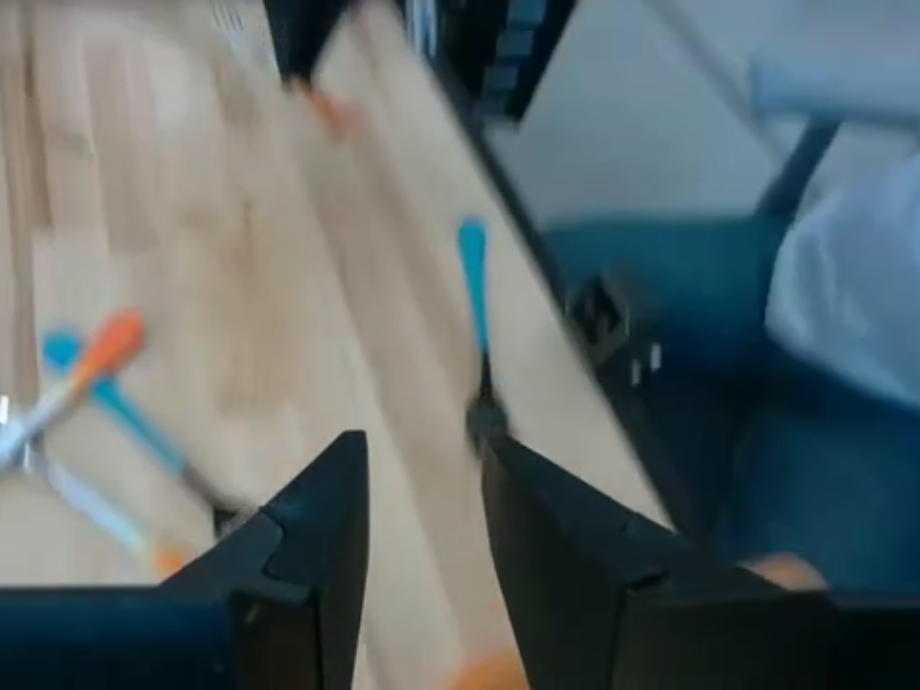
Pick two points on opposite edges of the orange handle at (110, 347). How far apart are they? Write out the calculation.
Real span ~ 5.0 cm
Edge pixels: (75, 383), (141, 317)
Span in pixels = sqrt((141 - 75)**2 + (383 - 317)**2) = 93 px
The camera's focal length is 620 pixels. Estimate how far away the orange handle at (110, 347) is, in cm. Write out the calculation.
Depth = focal length * real span / span in pixels = 620 * 5.0 / 93 = 33.3 cm
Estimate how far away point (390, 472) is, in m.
0.338
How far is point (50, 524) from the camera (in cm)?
29.4
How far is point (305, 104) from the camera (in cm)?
48.3
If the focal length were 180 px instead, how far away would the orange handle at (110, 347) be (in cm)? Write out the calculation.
Depth = focal length * real span / span in pixels = 180 * 5.0 / 93 = 9.7 cm
